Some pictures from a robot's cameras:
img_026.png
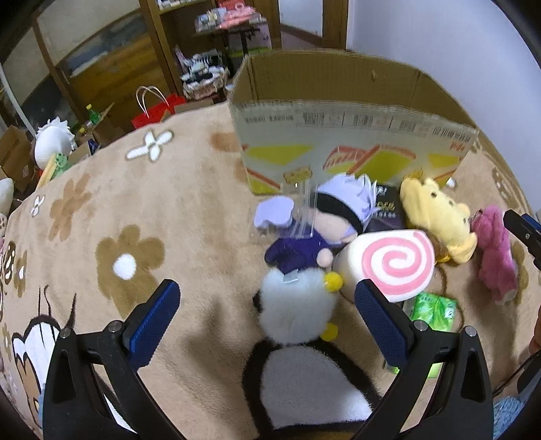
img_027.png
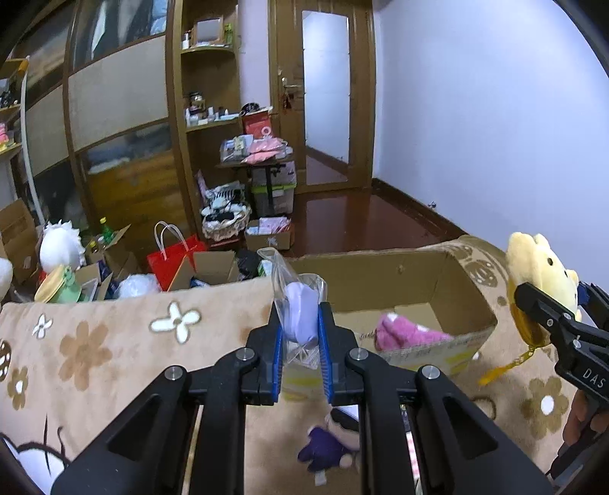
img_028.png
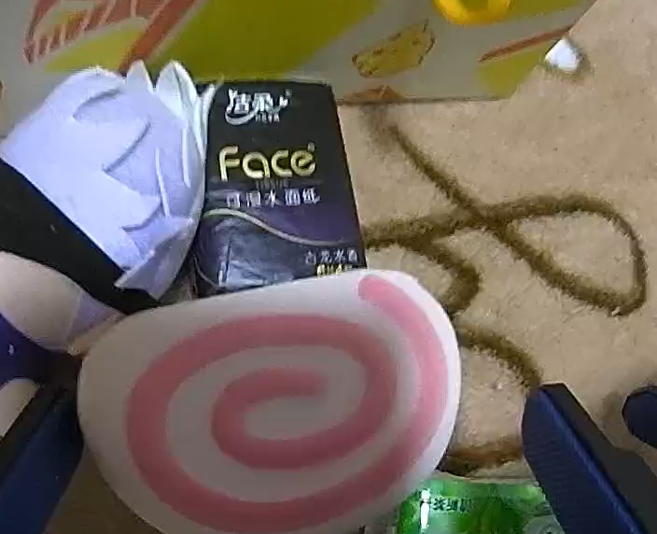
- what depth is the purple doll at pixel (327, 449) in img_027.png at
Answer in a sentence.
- Measured from the camera, the purple doll at pixel (327, 449) in img_027.png is 6.4 inches away.
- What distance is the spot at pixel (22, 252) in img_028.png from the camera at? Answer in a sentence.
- The depth of the spot at pixel (22, 252) in img_028.png is 4.2 inches.
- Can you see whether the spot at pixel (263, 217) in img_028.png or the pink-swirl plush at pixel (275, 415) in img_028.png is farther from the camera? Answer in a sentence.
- Of the spot at pixel (263, 217) in img_028.png and the pink-swirl plush at pixel (275, 415) in img_028.png, the more remote from the camera is the spot at pixel (263, 217) in img_028.png.
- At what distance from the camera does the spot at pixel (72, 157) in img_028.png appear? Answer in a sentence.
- From the look of it, the spot at pixel (72, 157) in img_028.png is 4.3 inches from the camera.
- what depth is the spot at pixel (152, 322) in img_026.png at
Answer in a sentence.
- The z-distance from the camera to the spot at pixel (152, 322) in img_026.png is 2.8 inches.
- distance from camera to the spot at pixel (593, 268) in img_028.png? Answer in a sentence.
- The depth of the spot at pixel (593, 268) in img_028.png is 7.8 inches.
